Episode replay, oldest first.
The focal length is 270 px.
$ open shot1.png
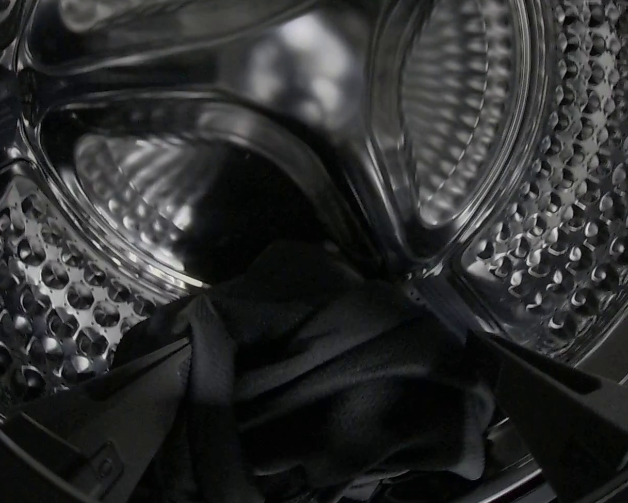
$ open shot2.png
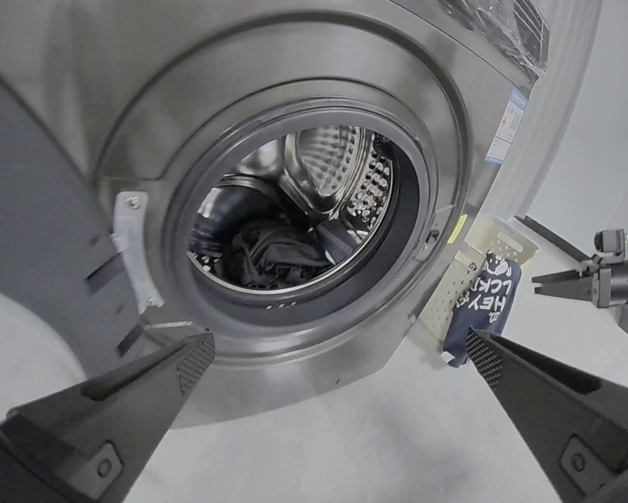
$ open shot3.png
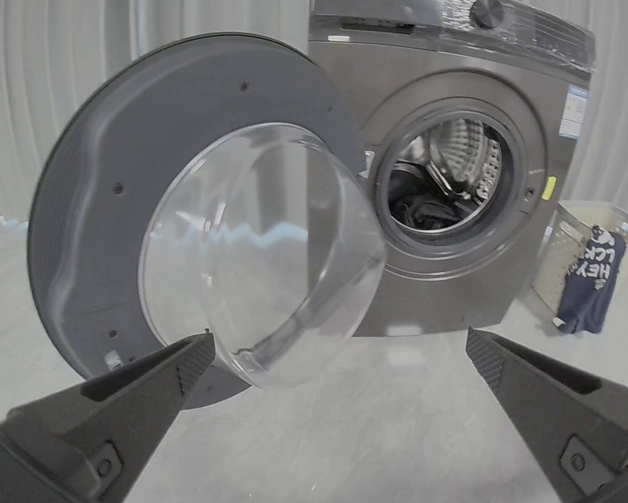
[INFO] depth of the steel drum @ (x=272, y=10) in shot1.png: 126 mm
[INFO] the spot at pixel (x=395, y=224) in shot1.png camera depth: 247 mm
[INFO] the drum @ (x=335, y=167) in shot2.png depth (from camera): 596 mm
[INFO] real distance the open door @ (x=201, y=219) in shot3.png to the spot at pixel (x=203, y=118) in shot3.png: 79 mm
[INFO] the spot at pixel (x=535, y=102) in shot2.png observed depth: 1138 mm
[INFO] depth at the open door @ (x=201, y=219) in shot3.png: 199 mm
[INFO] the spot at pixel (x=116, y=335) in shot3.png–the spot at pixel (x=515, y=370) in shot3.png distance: 264 mm
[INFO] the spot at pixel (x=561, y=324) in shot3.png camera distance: 626 mm
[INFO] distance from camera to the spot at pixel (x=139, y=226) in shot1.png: 236 mm
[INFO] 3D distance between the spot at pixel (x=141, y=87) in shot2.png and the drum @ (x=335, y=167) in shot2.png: 497 mm
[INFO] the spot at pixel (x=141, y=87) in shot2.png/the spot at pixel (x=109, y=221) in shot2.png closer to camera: The spot at pixel (x=141, y=87) in shot2.png
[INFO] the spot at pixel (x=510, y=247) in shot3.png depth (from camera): 548 mm
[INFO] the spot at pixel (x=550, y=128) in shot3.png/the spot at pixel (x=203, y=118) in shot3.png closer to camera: The spot at pixel (x=203, y=118) in shot3.png
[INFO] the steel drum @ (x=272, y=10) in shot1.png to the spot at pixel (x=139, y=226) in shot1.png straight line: 221 mm
